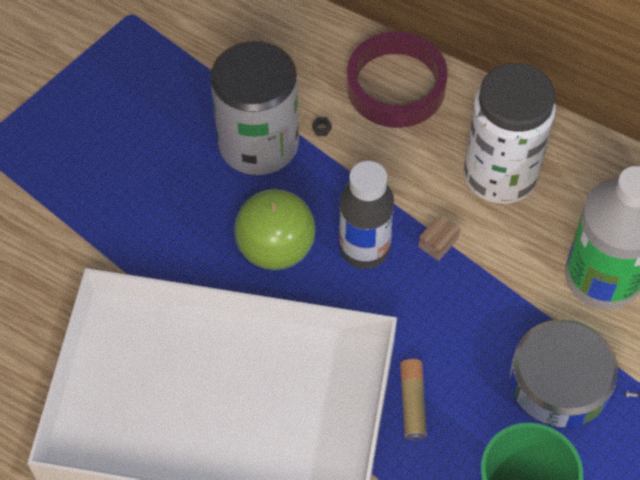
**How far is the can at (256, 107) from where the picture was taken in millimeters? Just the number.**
1169

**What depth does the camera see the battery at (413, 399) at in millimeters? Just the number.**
1136

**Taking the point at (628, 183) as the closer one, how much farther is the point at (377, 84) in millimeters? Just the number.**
234

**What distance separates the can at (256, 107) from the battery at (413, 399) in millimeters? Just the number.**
276

